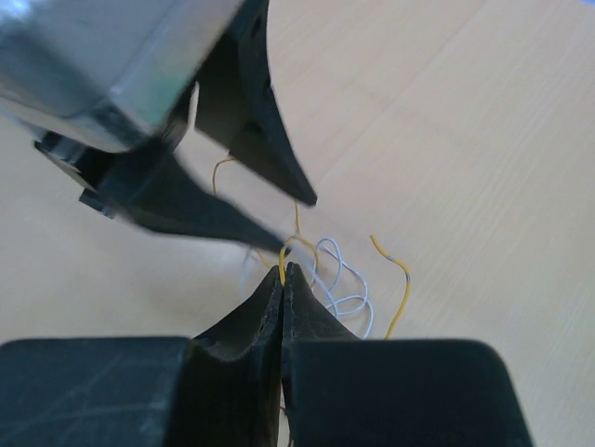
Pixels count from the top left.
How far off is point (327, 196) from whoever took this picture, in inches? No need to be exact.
12 in from the camera.
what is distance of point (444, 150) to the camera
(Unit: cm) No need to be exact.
I'd say 32 cm.
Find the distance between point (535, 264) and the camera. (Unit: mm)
Depth: 270 mm.
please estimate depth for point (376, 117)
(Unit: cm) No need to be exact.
I'd say 34 cm.
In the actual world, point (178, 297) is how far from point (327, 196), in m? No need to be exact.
I'd say 0.14 m.
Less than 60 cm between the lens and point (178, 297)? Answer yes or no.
yes
